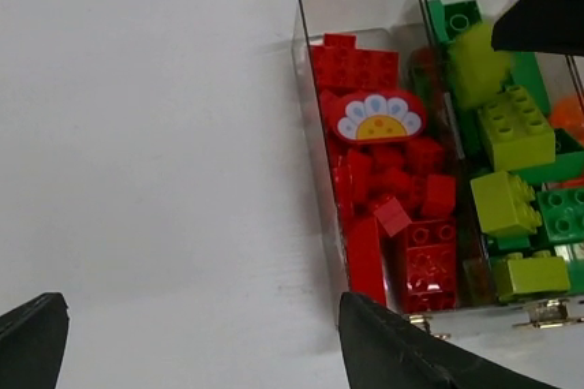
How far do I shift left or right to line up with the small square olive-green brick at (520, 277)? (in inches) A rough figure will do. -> Just about 7 inches right.
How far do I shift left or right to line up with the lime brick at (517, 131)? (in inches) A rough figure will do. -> Just about 7 inches right.
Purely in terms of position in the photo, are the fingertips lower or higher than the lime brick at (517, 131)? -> The fingertips are lower in the photo.
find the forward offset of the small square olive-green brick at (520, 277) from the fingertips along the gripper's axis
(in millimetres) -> Still 92 millimetres.
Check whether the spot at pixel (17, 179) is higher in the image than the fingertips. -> Yes.
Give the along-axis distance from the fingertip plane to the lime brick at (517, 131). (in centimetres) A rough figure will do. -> 16 centimetres.
